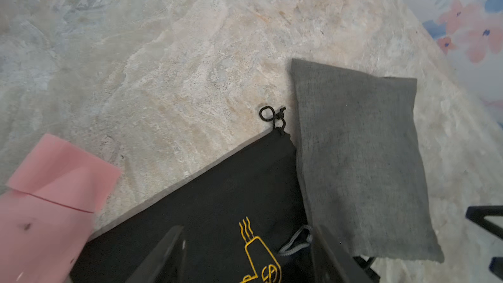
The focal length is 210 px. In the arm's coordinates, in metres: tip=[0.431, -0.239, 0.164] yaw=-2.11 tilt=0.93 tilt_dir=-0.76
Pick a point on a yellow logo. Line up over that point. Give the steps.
Yellow logo: at (265, 279)
Going straight down, the gripper lands at: (210, 224)
Gap right in the picture ≈ 0.059 m
Gap up in the picture ≈ -0.048 m
Picture right, in the arm's axes = (cos(yaw), sin(yaw)) = (cos(-2.11), sin(-2.11)) = (-0.513, -0.858)
Picture up, in the arm's axes = (-sin(yaw), cos(yaw)) = (0.858, -0.513)
Move = gap right × picture right + gap up × picture up = 0.059 × (-0.513, -0.858) + (-0.048) × (0.858, -0.513) = (-0.071, -0.026) m
Target = tip + move = (0.431, -0.239) + (-0.071, -0.026) = (0.360, -0.265) m
Length of the move = √((-0.071)² + (-0.026)²) = 0.076 m
Lined up already (within 0.02 m)? 0.076 ≥ 0.02, so no
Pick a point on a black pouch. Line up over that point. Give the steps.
Black pouch: at (238, 210)
Going straight down, the gripper lands at: (210, 224)
Gap right in the picture ≈ 0.029 m
Gap up in the picture ≈ 0.012 m
Picture right, in the arm's axes = (cos(yaw), sin(yaw)) = (cos(-2.11), sin(-2.11)) = (-0.513, -0.858)
Picture up, in the arm's axes = (-sin(yaw), cos(yaw)) = (0.858, -0.513)
Move = gap right × picture right + gap up × picture up = 0.029 × (-0.513, -0.858) + 0.012 × (0.858, -0.513) = (-0.005, -0.031) m
Target = tip + move = (0.431, -0.239) + (-0.005, -0.031) = (0.426, -0.270) m
Length of the move = √((-0.005)² + (-0.031)²) = 0.031 m
Lined up already (within 0.02 m)? 0.031 ≥ 0.02, so no
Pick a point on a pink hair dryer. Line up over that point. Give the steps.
Pink hair dryer: at (12, 261)
Going straight down, the gripper lands at: (210, 224)
Gap right in the picture ≈ -0.128 m
Gap up in the picture ≈ -0.016 m
Picture right, in the arm's axes = (cos(yaw), sin(yaw)) = (cos(-2.11), sin(-2.11)) = (-0.513, -0.858)
Picture up, in the arm's axes = (-sin(yaw), cos(yaw)) = (0.858, -0.513)
Move = gap right × picture right + gap up × picture up = -0.128 × (-0.513, -0.858) + (-0.016) × (0.858, -0.513) = (0.052, 0.118) m
Target = tip + move = (0.431, -0.239) + (0.052, 0.118) = (0.483, -0.121) m
Length of the move = √(0.052² + 0.118²) = 0.129 m
Lined up already (within 0.02 m)? 0.129 ≥ 0.02, so no
